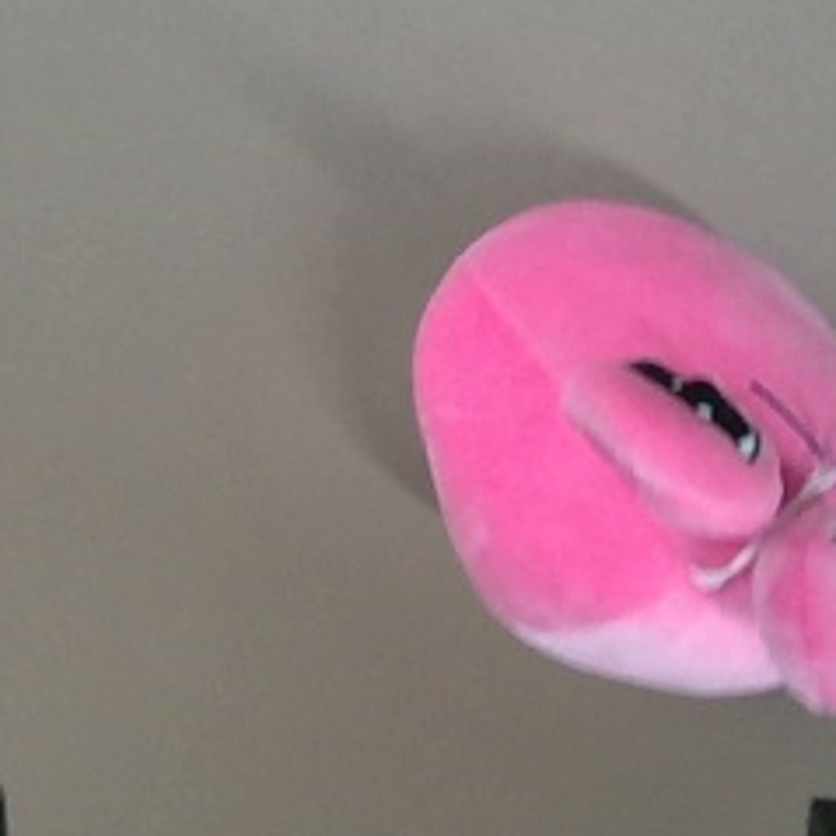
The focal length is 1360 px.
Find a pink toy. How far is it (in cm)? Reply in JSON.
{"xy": [648, 424], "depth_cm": 33.7}
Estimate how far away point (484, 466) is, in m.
0.412
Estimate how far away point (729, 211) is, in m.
0.500
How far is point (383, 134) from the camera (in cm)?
50.6
